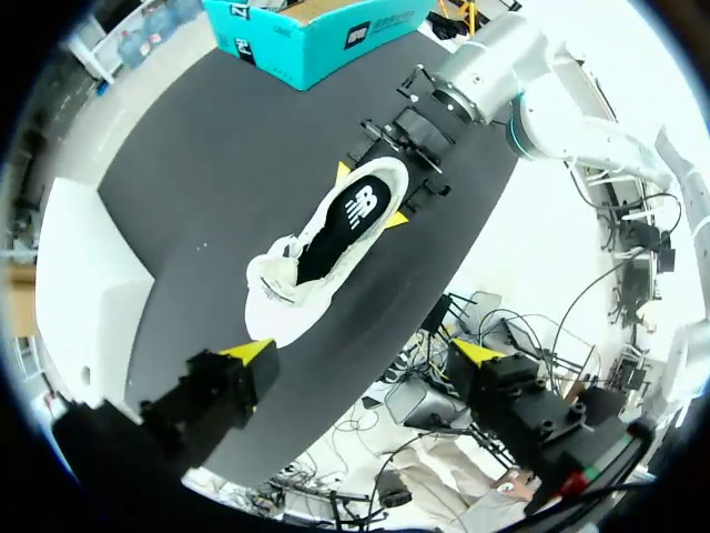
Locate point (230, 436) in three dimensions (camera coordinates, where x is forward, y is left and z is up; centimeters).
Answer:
(31.3, 25.9, -35.0)

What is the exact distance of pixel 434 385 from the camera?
0.973 metres

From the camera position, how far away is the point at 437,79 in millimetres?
203

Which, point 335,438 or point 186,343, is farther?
point 335,438

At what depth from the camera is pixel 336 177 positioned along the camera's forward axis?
0.337 m

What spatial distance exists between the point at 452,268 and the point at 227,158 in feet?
1.362

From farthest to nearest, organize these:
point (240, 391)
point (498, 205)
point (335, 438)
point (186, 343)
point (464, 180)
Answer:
point (498, 205) > point (335, 438) > point (464, 180) > point (186, 343) > point (240, 391)

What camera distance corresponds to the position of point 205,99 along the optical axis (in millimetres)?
284

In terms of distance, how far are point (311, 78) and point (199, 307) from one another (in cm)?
41.5

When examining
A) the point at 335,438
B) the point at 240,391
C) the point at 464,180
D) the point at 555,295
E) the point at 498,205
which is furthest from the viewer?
the point at 555,295

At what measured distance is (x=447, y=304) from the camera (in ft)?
3.567

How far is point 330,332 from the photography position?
344 mm

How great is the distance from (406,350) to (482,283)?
2.062 ft

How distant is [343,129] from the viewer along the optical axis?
1.105 feet

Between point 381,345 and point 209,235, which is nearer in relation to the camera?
point 209,235

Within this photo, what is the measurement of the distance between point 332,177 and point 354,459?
1674mm

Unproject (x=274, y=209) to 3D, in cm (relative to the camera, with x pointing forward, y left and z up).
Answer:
(32.2, 12.5, 7.7)

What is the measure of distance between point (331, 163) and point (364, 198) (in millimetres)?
88

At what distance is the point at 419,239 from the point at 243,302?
0.293m

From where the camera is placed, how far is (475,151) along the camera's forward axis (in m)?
0.387

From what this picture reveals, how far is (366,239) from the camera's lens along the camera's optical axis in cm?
26.4

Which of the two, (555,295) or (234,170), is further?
(555,295)

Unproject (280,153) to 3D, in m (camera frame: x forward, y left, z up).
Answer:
(0.320, 0.123, 0.167)
